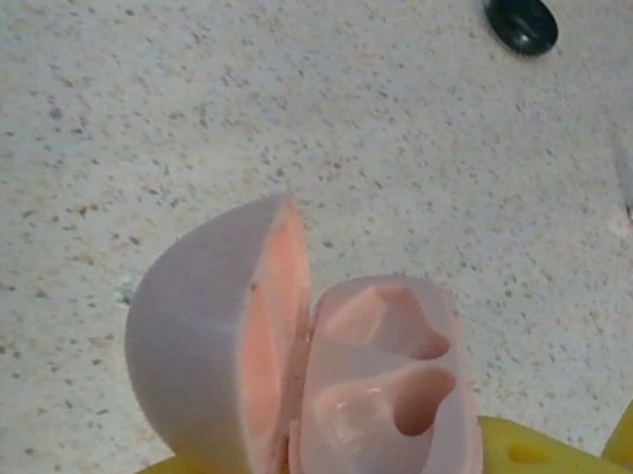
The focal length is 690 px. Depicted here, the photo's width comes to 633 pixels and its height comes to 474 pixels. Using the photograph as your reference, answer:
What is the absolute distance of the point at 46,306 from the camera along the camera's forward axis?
0.216 meters

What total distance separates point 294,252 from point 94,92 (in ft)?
0.629

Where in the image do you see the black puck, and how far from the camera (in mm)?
(524,20), 401 mm

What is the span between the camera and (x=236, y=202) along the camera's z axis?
0.266 m

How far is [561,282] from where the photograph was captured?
33.2cm

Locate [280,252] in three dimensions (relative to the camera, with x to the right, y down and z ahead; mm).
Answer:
(-4, 2, 85)

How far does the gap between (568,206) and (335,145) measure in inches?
5.69

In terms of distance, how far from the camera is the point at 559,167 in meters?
0.378

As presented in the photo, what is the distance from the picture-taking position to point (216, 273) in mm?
72

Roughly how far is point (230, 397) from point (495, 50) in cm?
38.4

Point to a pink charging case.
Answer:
[384, 441]

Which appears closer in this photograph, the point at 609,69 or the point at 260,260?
the point at 260,260

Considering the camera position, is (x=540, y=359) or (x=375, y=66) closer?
(x=540, y=359)

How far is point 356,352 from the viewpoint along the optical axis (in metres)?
0.084

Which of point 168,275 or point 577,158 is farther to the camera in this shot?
point 577,158

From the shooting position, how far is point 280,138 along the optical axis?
0.291 m

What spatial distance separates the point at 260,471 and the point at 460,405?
0.023 m

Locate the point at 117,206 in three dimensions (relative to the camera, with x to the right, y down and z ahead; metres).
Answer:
(-0.068, -0.011, 0.242)

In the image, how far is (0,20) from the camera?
10.06 inches
